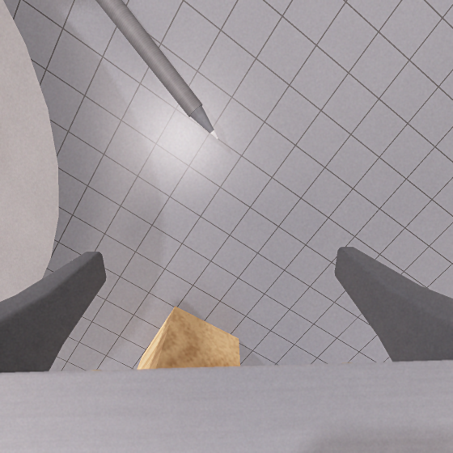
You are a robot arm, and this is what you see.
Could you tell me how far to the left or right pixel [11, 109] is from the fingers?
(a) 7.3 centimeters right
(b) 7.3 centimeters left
b
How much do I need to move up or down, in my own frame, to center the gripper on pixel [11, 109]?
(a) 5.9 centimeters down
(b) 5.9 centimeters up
b
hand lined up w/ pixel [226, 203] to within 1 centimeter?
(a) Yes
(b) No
b
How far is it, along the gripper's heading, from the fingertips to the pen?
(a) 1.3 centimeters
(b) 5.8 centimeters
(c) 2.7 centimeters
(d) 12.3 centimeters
a
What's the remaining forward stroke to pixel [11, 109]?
0.5 centimeters
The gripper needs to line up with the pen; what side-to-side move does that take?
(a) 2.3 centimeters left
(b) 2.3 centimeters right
a
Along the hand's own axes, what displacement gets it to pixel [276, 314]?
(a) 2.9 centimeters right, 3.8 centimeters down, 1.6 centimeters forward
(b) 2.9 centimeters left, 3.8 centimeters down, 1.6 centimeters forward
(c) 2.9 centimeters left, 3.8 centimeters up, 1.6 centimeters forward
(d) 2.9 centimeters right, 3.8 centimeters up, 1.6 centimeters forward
a
